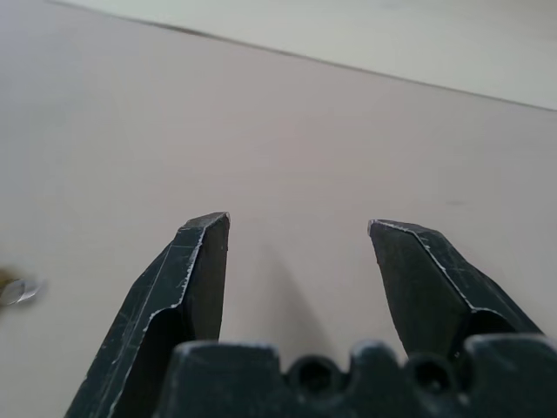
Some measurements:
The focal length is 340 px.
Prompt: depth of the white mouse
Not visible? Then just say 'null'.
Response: null

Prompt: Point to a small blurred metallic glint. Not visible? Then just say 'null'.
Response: (16, 289)

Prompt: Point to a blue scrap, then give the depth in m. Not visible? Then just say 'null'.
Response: null

